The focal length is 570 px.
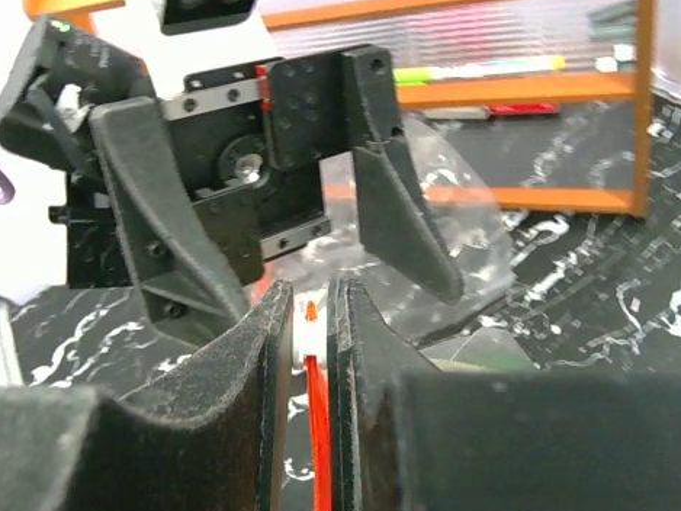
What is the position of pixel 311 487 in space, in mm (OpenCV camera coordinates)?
(-24, 191, 481)

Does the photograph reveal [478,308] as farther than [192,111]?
Yes

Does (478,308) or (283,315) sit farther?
(478,308)

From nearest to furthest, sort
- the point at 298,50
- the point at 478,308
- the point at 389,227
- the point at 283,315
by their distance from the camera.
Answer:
the point at 283,315 < the point at 389,227 < the point at 478,308 < the point at 298,50

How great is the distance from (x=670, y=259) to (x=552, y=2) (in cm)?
23.1

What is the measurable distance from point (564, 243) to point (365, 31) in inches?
10.52

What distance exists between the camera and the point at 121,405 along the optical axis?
0.119 ft

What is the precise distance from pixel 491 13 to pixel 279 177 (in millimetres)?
297

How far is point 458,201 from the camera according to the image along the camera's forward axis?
0.55m

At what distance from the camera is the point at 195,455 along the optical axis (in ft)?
0.16

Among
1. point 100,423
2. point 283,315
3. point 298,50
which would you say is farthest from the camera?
point 298,50

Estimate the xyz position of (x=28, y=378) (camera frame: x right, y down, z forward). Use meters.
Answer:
(-0.366, 0.144, 0.676)

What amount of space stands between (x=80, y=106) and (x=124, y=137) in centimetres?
7.7

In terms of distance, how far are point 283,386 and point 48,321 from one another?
0.70m

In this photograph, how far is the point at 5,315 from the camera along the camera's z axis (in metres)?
0.76

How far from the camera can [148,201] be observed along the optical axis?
21.1 centimetres

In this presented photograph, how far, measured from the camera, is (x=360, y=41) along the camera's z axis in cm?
52.0

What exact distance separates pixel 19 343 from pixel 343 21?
55.2 centimetres

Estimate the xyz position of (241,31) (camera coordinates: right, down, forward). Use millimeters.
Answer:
(-44, -100, 249)

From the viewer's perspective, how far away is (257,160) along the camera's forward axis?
26.9cm

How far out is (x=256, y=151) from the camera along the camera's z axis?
0.873 feet

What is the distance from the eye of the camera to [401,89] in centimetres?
45.7

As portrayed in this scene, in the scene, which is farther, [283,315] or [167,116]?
[167,116]
